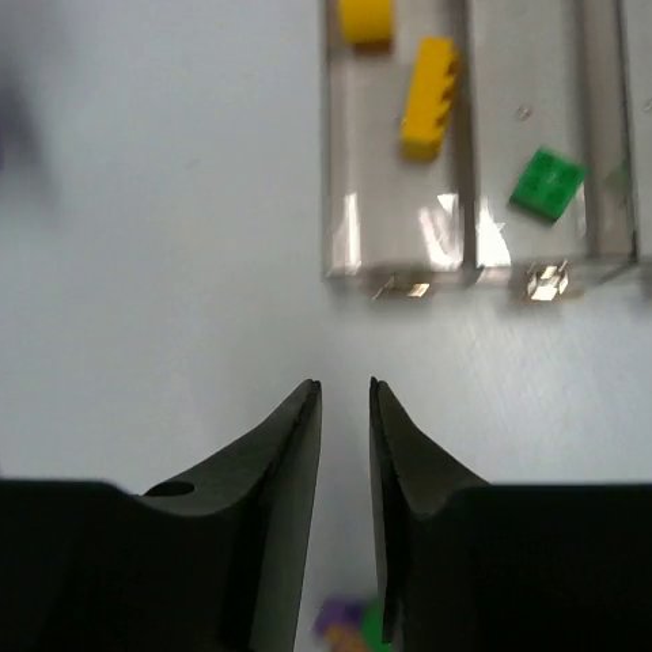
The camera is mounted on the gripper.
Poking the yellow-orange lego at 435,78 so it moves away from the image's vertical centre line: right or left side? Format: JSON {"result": "left"}
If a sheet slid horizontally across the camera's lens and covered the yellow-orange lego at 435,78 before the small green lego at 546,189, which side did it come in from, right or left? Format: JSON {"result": "left"}
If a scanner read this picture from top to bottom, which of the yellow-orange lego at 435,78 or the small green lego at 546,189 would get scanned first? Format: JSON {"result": "the yellow-orange lego"}
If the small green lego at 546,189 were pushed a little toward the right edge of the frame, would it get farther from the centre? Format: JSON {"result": "yes"}
